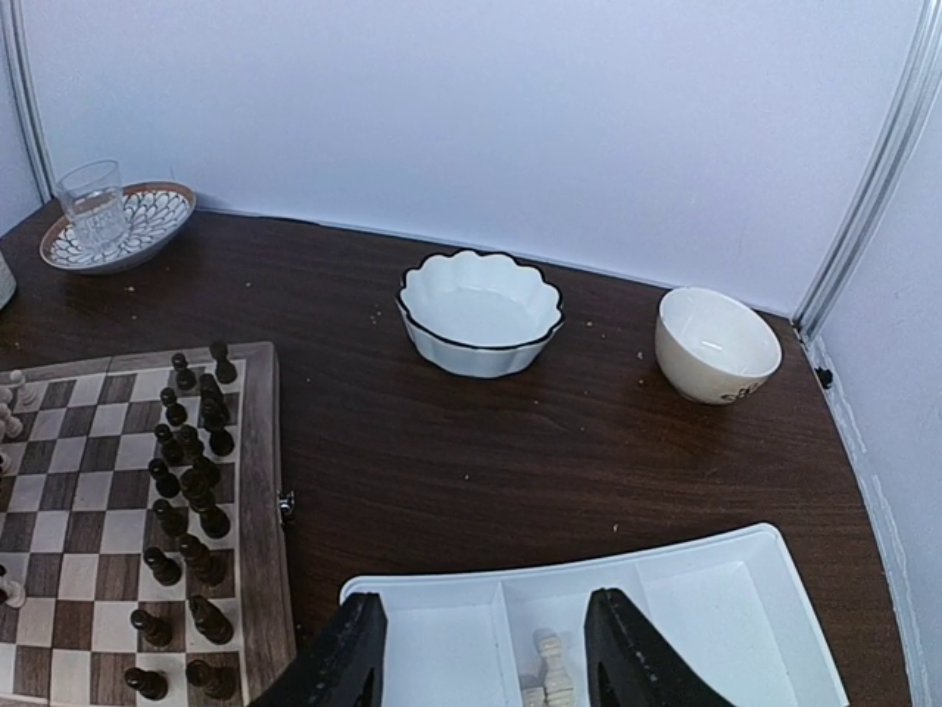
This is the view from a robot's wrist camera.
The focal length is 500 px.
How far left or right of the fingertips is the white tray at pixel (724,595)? Right: 16.0 cm
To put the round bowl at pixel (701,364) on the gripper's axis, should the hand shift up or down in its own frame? Down
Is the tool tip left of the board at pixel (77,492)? No
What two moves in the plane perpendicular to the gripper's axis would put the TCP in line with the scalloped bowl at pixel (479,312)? Left: 0.2 cm; down: 6.5 cm
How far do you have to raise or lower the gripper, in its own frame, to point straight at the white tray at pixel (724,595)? Down: 17.1 cm
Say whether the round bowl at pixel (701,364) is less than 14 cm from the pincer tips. No
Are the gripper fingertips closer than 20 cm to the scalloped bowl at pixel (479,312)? No
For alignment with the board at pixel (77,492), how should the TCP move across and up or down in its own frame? Left: 26.3 cm; down: 9.6 cm
